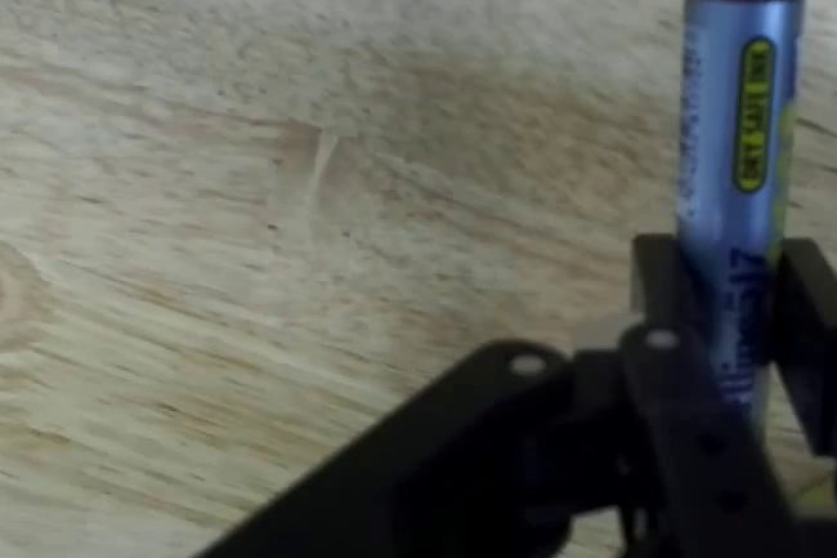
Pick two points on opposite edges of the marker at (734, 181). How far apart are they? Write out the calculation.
Real size ≈ 1.7 cm
Edge pixels: (679, 177), (785, 186)
Apparent size = √((785 − 679)² + (186 − 177)²) = 106 px
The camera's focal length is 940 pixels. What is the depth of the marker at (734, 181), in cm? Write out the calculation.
Depth = focal length × real size ÷ apparent size = 940 × 1.7 ÷ 106 = 15.1 cm
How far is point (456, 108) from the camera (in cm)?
21.9
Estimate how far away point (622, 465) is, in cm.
12.1
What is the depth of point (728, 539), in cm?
8.3
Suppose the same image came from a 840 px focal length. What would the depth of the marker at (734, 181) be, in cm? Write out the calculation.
Depth = focal length × real size ÷ apparent size = 840 × 1.7 ÷ 106 = 13.5 cm
